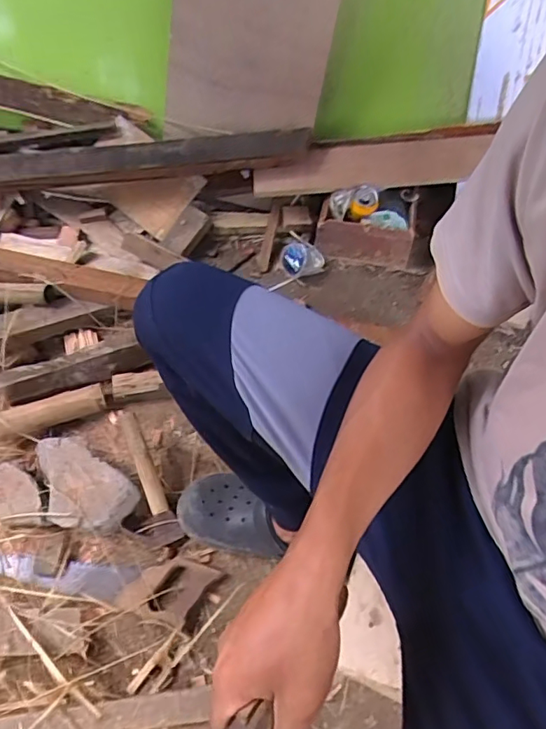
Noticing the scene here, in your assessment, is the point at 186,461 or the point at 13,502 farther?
the point at 186,461

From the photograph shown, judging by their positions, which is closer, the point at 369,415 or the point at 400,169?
the point at 369,415

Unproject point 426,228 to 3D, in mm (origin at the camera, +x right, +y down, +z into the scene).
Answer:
(371, -327, 1277)

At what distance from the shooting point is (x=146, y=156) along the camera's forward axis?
3.525 ft

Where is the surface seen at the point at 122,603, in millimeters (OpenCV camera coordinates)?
(-221, 351, 777)

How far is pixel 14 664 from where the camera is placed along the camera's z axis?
2.436 ft

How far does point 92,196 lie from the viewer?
1.141m

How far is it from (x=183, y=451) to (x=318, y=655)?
64.5cm

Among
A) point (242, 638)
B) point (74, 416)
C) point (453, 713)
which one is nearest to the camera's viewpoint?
point (242, 638)

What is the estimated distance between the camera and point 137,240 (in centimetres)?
106.7

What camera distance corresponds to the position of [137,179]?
3.634ft

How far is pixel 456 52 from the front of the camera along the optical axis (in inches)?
50.47

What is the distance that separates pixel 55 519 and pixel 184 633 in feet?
0.836

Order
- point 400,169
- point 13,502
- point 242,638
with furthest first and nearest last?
point 400,169, point 13,502, point 242,638

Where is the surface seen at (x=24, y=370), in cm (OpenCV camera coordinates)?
(-42.8, 1.0, 91.2)

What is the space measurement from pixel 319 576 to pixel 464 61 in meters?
1.364

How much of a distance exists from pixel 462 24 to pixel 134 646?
147.3 centimetres

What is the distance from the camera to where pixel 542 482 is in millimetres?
340

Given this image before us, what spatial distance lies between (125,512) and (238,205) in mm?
723

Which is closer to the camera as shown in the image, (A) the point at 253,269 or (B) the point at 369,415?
(B) the point at 369,415

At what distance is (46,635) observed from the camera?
0.737 metres

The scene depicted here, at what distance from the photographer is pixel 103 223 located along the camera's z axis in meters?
1.164

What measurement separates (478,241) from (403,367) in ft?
0.388
